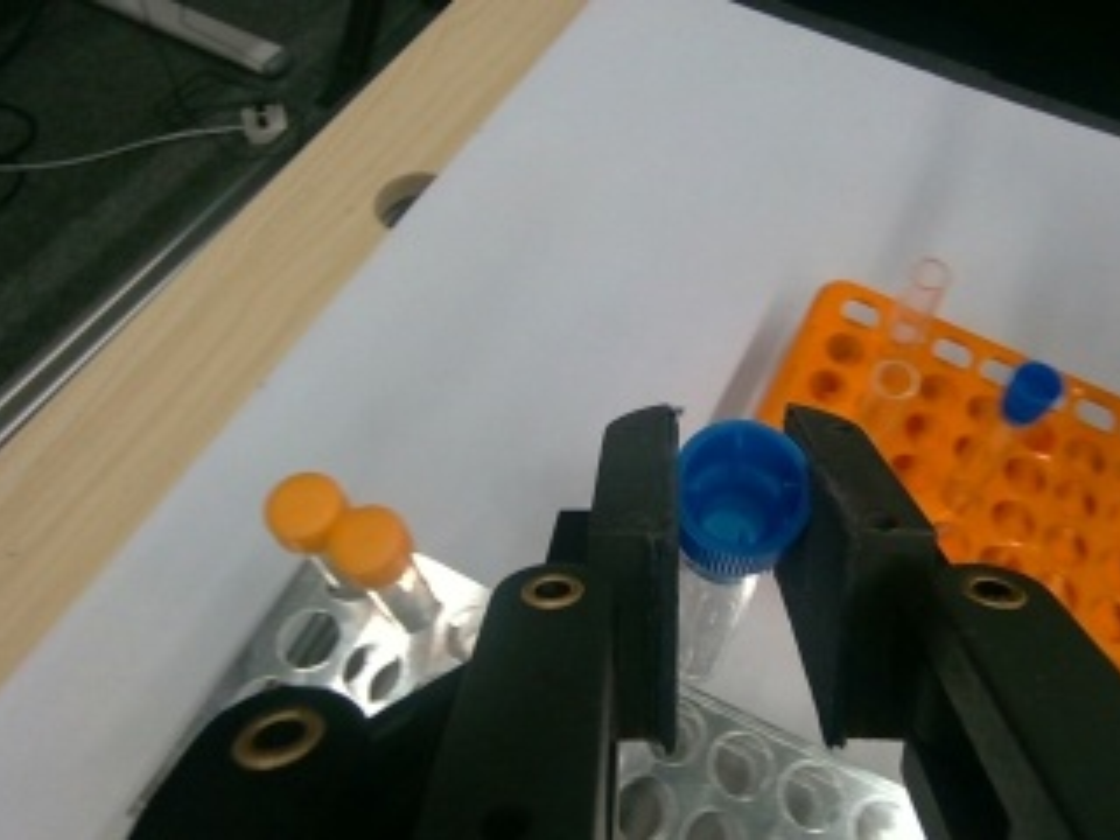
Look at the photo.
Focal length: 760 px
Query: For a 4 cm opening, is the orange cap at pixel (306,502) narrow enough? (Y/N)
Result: Y
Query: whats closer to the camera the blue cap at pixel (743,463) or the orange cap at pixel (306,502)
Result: The blue cap
